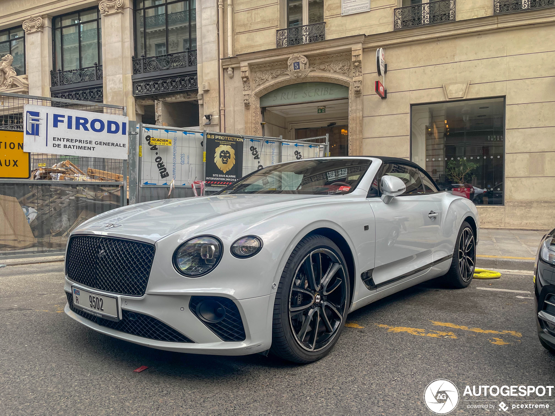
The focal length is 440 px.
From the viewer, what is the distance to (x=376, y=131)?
1292 cm

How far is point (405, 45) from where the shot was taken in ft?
41.0

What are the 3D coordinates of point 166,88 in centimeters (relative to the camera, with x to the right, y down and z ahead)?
(-409, -441, 1616)

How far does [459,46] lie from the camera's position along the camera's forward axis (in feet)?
39.1

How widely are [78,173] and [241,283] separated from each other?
5396 millimetres

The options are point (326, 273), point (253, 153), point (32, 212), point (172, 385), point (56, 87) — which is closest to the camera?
point (172, 385)

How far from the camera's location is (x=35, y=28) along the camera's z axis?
1869cm

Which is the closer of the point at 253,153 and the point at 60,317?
the point at 60,317

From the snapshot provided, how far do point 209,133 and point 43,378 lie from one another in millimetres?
6225

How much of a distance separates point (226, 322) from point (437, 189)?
10.7ft

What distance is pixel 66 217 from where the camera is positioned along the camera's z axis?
6.64 m

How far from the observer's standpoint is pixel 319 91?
13859 millimetres

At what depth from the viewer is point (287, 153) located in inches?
400

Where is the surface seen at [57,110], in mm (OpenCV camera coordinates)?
(-3251, -1442, 6504)

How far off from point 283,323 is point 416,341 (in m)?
1.21

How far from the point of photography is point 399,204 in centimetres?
368

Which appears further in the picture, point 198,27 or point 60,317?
point 198,27

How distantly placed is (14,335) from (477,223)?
4.70m

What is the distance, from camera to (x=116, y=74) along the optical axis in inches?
665

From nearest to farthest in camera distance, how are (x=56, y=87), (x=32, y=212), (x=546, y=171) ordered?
(x=32, y=212), (x=546, y=171), (x=56, y=87)

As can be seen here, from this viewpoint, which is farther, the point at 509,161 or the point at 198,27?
the point at 198,27

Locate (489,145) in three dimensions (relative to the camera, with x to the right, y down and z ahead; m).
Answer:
(5.73, -1.69, 11.86)

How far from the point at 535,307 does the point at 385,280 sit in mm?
1056
